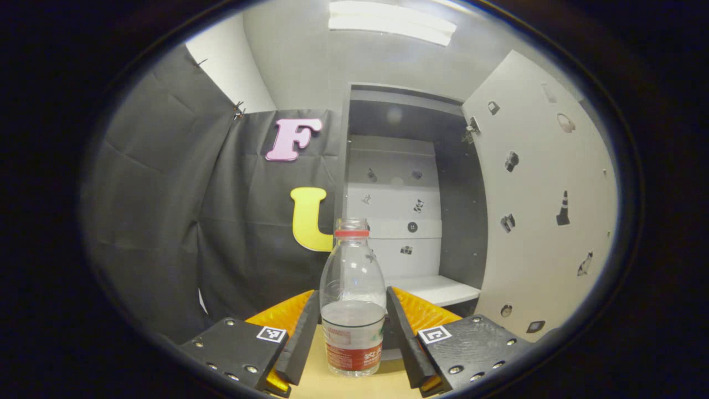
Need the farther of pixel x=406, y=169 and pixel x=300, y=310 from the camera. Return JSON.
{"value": "pixel x=406, y=169"}
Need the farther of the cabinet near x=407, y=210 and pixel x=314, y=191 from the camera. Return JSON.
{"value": "pixel x=314, y=191"}
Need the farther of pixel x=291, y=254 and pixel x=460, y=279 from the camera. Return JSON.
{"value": "pixel x=291, y=254"}
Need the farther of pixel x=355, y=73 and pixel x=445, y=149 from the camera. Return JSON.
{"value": "pixel x=355, y=73"}
